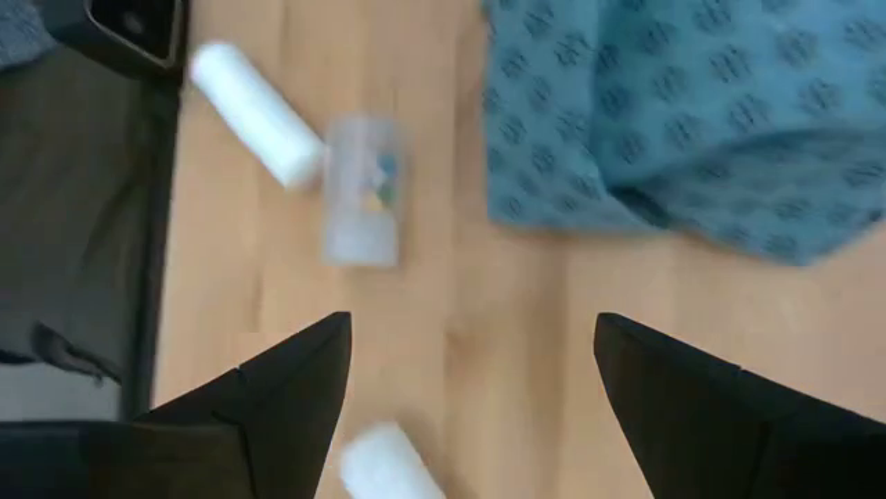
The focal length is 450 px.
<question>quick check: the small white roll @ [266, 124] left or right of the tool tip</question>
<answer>left</answer>
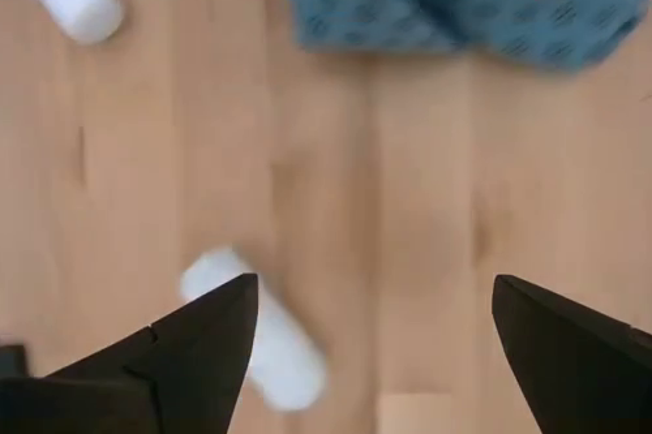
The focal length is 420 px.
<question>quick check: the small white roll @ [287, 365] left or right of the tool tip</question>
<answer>left</answer>
